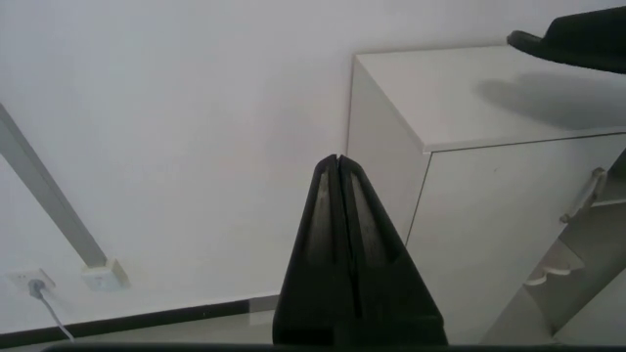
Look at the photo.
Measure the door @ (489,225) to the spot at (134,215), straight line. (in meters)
0.685 m
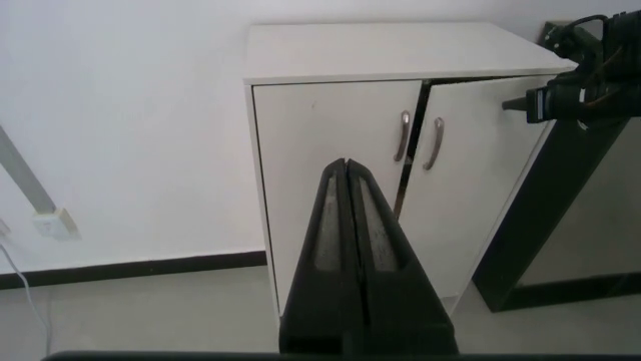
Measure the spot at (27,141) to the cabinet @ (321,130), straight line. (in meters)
0.734 m
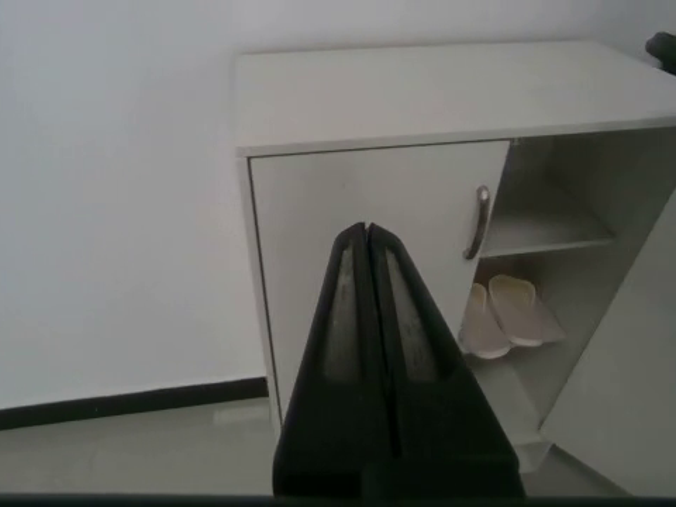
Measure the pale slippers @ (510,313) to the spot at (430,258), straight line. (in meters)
0.345 m
